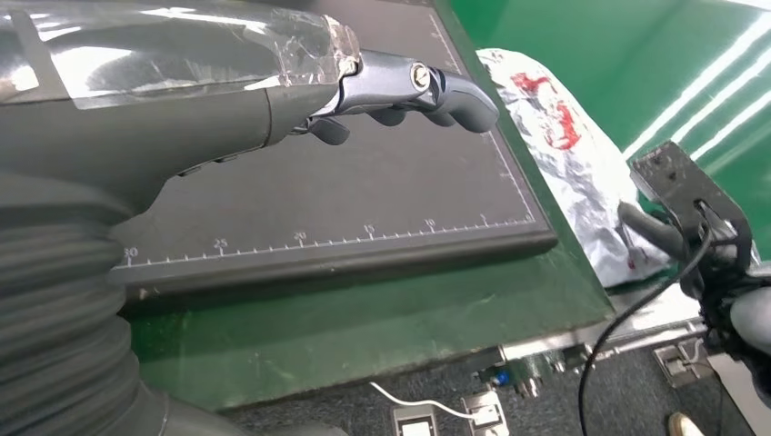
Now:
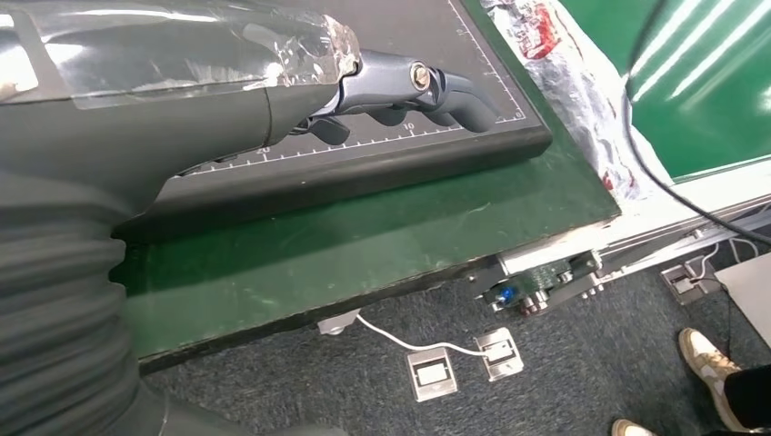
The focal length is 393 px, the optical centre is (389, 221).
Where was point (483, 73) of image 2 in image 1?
[499, 173]
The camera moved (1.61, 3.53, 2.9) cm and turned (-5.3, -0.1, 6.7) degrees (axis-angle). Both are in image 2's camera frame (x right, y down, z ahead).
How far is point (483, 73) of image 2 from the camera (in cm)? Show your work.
In image 1: (499, 173)
Lens distortion: small
Without the rotation = (499, 173) rotated by (5.3, 0.1, -6.7) degrees = (493, 123)
Disparity in y = 123 − 73 = 50 px
Pixels from centre = 123 − 221 = -98 px
Depth = (focal length × move down − pixels from centre × move ahead) ÷ disparity = (393 × 3.53 − (-98) × 2.9) ÷ 50 = (1387.29 − (-284.2)) ÷ 50 = 1671.49 ÷ 50 = 33.4 cm
